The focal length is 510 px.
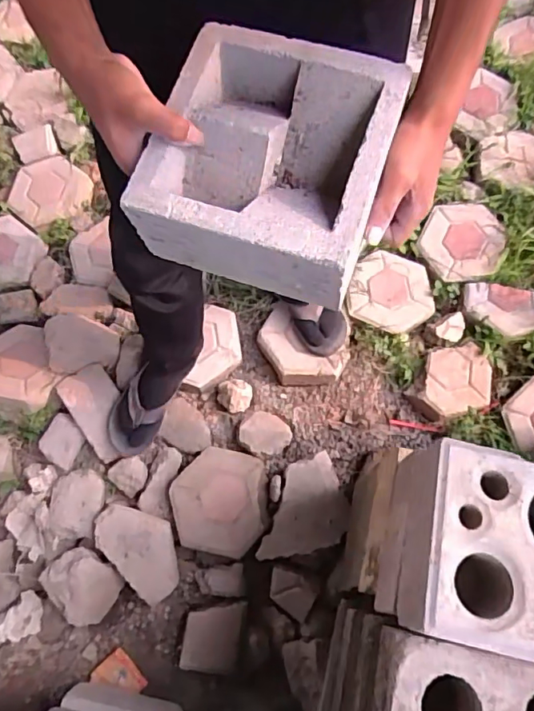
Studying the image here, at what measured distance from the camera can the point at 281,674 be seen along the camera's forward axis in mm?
939

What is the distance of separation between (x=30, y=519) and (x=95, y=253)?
646 mm

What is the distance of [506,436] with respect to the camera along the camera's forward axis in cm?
108.0

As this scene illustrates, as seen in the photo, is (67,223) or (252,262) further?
(67,223)

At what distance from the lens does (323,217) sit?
17.04 inches

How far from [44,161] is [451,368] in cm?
121.1

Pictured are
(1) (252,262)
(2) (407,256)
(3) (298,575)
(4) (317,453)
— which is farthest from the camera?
(2) (407,256)

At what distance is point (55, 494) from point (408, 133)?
952mm

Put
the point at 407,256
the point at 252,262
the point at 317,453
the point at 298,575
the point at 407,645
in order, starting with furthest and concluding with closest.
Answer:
the point at 407,256 > the point at 317,453 > the point at 298,575 > the point at 407,645 > the point at 252,262

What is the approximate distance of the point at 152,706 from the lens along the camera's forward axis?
2.987 feet

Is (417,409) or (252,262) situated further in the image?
(417,409)

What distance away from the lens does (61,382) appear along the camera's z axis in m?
1.130

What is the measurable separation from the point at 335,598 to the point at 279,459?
0.936ft

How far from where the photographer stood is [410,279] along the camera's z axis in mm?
1201

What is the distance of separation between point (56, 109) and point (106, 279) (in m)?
0.618

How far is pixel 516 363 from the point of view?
1.144 metres

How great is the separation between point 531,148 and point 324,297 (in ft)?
3.714

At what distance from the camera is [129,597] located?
1.001 metres

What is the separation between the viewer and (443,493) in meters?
0.540

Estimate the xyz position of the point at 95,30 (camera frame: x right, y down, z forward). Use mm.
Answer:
(-144, -274, 432)

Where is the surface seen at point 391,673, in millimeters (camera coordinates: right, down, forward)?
(126, 324, 515)

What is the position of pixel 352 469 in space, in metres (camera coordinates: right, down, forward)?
(0.181, 0.240, 1.073)

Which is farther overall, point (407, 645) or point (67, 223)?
point (67, 223)
